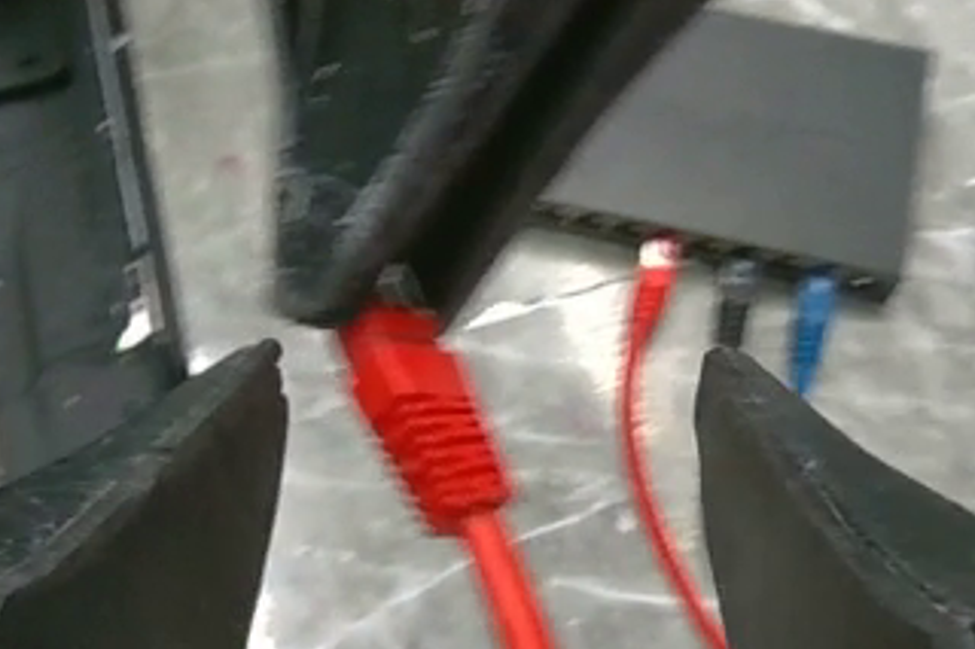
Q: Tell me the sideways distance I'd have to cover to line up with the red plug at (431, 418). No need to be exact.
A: 6 millimeters to the left to line up with the red plug at (431, 418).
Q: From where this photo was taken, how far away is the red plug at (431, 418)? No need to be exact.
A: That's 138 millimeters.
